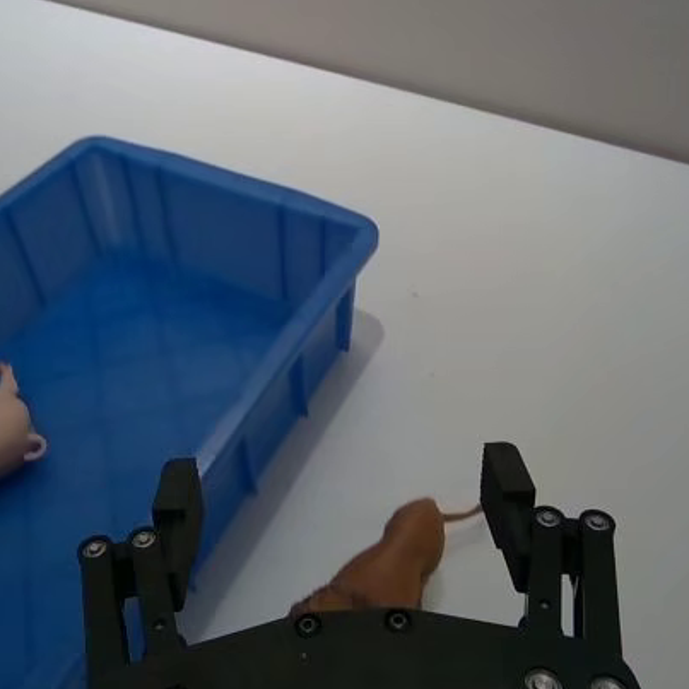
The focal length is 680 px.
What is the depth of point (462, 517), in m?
0.283
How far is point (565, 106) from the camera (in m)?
0.511
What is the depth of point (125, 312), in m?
0.366
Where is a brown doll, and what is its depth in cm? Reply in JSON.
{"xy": [397, 559], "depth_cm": 22.4}
